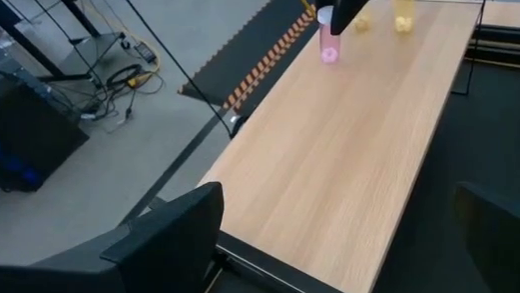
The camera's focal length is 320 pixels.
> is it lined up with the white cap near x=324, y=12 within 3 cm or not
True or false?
False.
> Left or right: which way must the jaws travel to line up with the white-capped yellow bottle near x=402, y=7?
It's right for the white-capped yellow bottle near x=402, y=7.
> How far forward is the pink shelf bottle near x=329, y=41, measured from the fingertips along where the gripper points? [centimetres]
Around 28.2 cm to go.
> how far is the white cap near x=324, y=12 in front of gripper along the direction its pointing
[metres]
I'd say 0.267 m.
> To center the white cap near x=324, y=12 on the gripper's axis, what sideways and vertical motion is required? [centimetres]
In the gripper's own frame, pointing the fingers straight at the white cap near x=324, y=12 calls for a shift of 0.6 cm right and 7.0 cm up.
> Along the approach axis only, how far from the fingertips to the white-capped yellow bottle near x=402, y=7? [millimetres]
Approximately 328 mm.
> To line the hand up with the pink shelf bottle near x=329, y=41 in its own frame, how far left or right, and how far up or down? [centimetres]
Move the gripper 1.2 cm right and 4.1 cm up.
